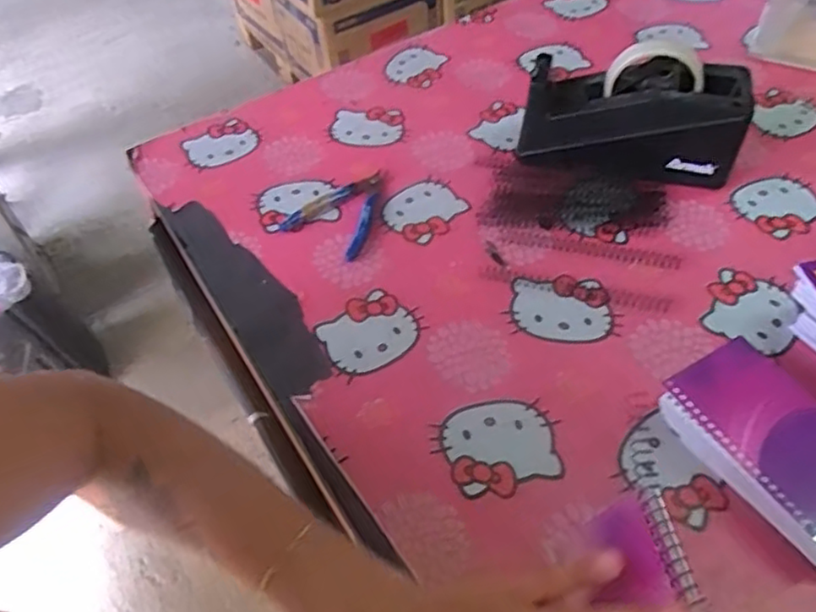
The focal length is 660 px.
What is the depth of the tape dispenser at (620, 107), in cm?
62.2
